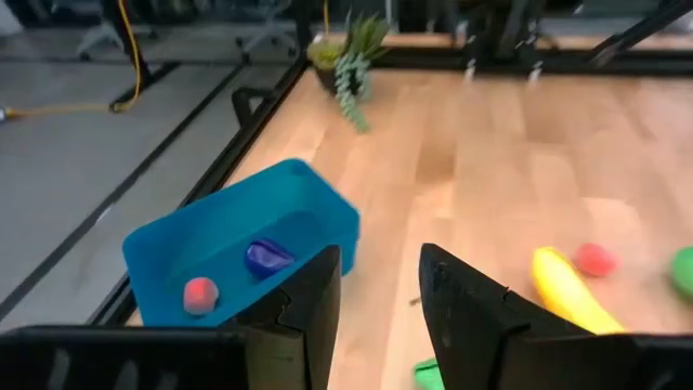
Which side, left or right, should the arm veer to avoid clipping the pink toy fruit near (200, 294)?

Right

If a marble started at the pink toy fruit near (200, 294) and rolled straight toward the right edge of the photo, would it cross the photo's centre line?

Yes

